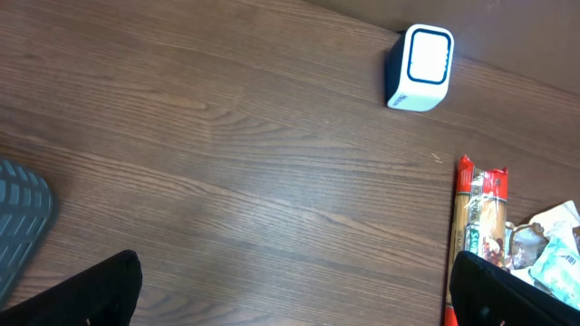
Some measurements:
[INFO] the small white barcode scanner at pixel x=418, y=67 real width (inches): 4
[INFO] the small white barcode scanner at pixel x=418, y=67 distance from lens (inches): 19
